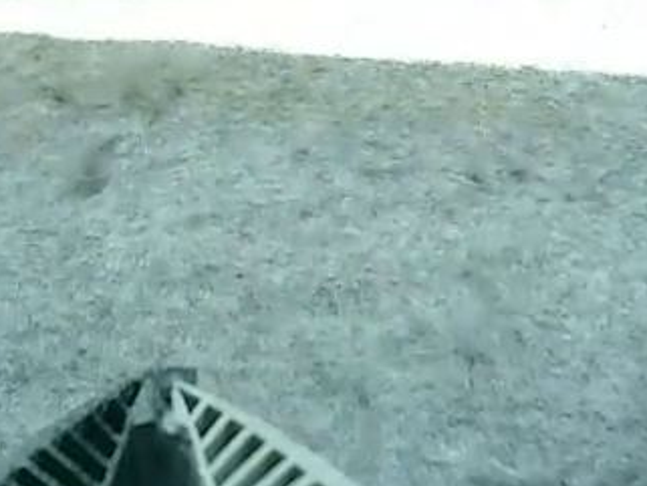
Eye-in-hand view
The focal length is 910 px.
What distance separates the point at (347, 132) from the camera? [metres]
Answer:
0.300 metres.
I need to know: is the point at (127, 327) over 0.42 metres from the camera? True or false?
Answer:
False.
The point at (142, 13) is it farther from camera than the point at (25, 204)? True or false?
Answer:
True.
which is deeper the point at (385, 97) or the point at (198, 333)
Answer:
The point at (385, 97).
